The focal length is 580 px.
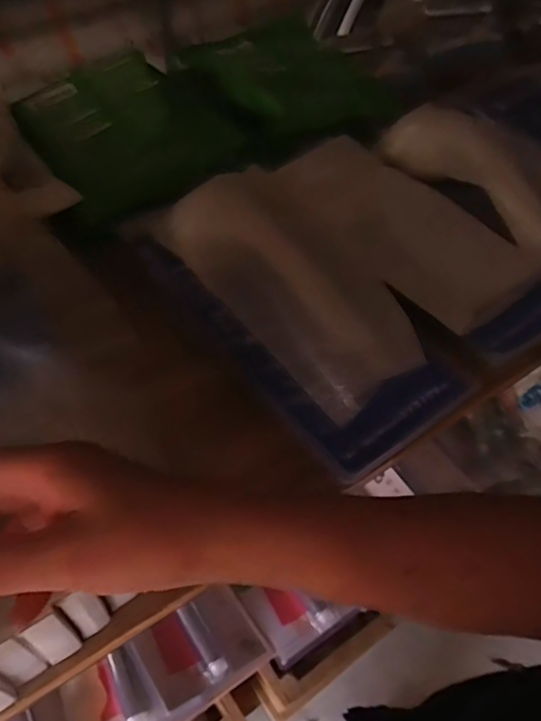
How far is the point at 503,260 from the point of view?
49.6cm

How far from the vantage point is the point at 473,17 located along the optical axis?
0.839 metres

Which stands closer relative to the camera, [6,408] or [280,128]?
[6,408]

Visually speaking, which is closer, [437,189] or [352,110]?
[437,189]

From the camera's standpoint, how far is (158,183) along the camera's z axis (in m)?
0.644

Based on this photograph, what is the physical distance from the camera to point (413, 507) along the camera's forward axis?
0.898 feet

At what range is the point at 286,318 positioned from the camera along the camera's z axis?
435 millimetres

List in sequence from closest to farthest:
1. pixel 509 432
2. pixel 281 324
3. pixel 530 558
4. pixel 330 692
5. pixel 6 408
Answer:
pixel 530 558, pixel 6 408, pixel 281 324, pixel 509 432, pixel 330 692

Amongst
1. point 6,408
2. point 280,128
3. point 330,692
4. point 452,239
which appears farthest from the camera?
point 330,692

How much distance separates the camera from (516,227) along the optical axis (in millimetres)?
497

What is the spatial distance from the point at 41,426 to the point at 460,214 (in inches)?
15.69

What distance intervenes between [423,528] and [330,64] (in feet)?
1.764

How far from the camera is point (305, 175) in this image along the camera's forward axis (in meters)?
0.544

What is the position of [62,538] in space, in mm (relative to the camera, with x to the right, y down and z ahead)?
(-80, 69, 224)

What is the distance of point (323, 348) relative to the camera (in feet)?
1.400

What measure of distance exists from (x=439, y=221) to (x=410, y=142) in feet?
0.342

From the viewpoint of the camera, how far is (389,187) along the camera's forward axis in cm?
53.6

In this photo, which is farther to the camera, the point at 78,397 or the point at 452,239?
the point at 452,239

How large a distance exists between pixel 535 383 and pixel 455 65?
1.620 ft

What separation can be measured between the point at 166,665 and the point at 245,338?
0.491 meters

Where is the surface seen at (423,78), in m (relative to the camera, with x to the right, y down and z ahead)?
(0.222, -0.409, 0.839)

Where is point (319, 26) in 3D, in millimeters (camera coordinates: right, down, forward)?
(89, -609, 1057)

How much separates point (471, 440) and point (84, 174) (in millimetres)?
732
